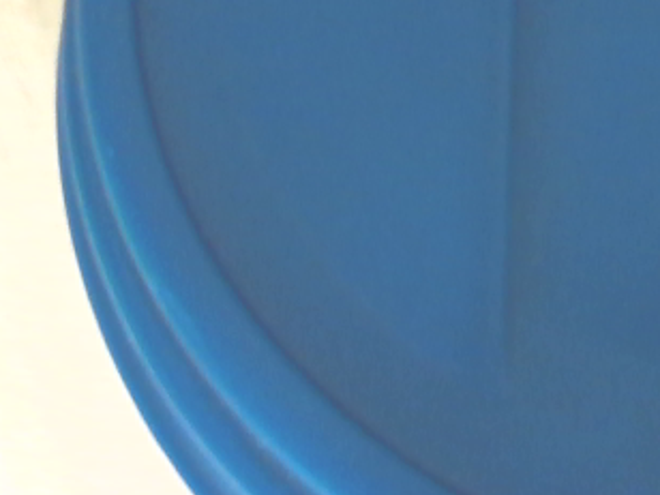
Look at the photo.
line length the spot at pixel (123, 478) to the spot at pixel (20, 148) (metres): 0.12
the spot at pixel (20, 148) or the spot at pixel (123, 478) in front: spot at pixel (20, 148)
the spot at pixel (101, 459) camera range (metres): 0.42
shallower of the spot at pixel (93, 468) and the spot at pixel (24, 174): spot at pixel (24, 174)
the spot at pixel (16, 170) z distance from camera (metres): 0.37
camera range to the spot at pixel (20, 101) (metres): 0.36
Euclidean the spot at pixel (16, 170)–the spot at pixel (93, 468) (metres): 0.11
